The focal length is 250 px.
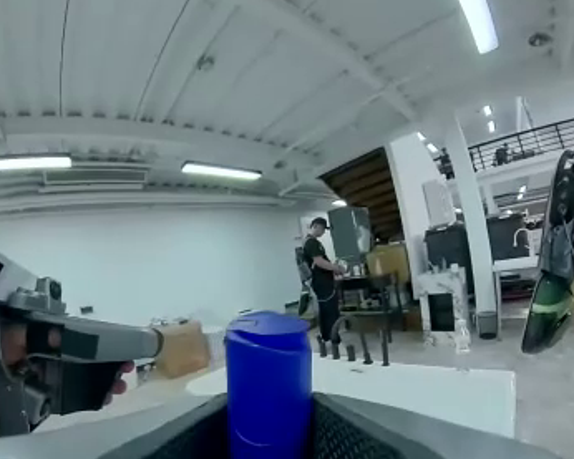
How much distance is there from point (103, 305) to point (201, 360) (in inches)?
61.92

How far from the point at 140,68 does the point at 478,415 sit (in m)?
2.770

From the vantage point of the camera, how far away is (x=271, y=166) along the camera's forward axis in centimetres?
360.0

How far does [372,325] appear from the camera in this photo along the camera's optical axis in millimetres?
3157

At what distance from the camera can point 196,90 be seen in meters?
2.126

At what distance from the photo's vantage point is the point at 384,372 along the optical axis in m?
0.997

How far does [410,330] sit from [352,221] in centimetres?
177.1

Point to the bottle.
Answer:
[269,453]

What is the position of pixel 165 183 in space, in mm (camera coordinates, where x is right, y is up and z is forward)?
(-1932, 791, 3795)

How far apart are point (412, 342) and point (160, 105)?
3.636 metres

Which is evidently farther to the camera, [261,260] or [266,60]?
[261,260]

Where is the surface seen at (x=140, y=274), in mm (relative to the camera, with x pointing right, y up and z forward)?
(-2136, -595, 3256)

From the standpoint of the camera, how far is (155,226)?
11.690 feet

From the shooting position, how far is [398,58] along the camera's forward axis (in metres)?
2.100

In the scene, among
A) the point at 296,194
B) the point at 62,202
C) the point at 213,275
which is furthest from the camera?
the point at 296,194

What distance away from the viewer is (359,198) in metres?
4.418

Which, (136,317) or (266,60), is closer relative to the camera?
(266,60)

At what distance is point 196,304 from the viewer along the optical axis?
3680 millimetres
